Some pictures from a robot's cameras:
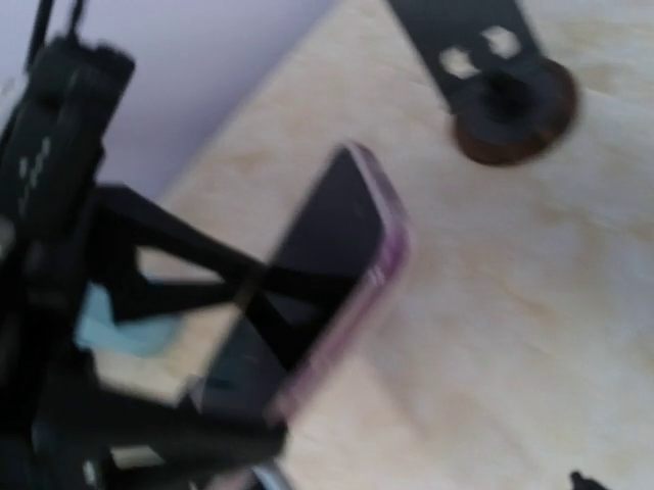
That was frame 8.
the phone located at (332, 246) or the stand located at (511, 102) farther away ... The stand
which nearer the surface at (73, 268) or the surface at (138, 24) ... The surface at (73, 268)
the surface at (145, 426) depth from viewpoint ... 13.9 centimetres
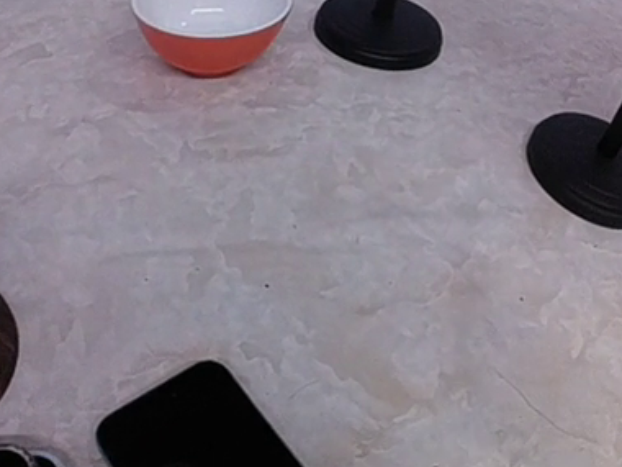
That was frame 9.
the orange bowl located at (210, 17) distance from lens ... 43.2 centimetres
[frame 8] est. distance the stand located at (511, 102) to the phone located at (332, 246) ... 22.7 centimetres
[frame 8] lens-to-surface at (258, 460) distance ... 17.0 centimetres
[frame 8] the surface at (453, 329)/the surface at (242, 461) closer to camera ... The surface at (242, 461)
